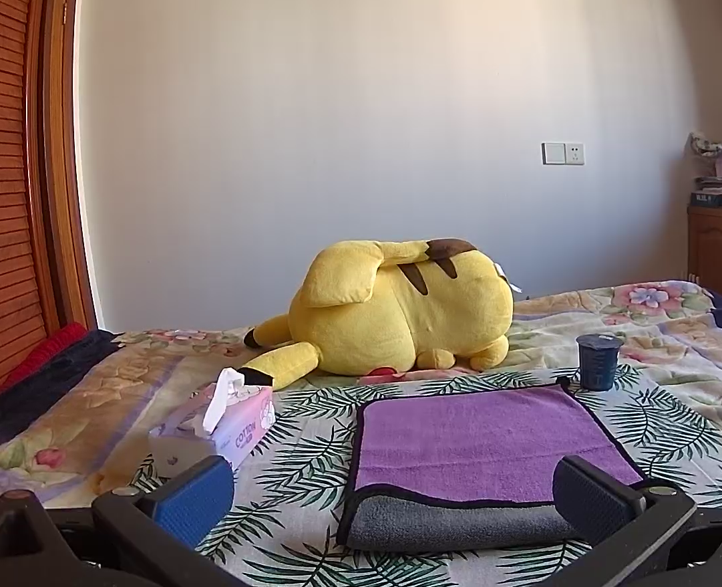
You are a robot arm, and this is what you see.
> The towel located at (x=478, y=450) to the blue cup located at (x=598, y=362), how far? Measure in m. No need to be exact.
~0.24 m
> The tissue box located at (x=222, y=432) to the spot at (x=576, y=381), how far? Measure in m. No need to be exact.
~0.49 m
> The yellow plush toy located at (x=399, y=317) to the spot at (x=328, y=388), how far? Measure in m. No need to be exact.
~0.18 m
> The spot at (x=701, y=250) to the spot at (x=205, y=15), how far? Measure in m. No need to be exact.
~2.19 m
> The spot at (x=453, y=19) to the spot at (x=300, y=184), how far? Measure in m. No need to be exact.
~0.86 m
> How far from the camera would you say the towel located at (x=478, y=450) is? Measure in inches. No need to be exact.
~19 in
